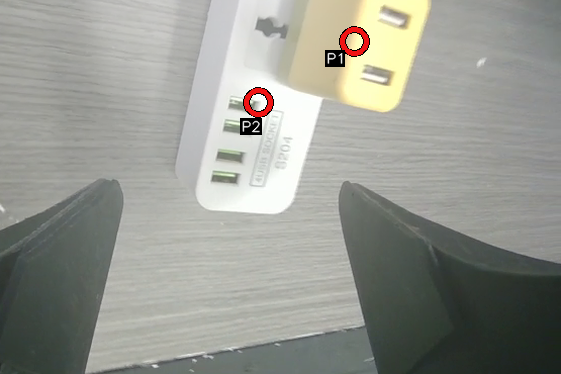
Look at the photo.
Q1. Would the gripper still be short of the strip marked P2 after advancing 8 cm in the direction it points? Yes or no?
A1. No

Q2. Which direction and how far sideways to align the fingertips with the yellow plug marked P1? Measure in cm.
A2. right by 3.8

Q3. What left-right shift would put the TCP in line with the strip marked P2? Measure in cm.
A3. right by 1.2

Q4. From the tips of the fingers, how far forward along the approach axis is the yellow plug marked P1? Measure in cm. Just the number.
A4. 1.8

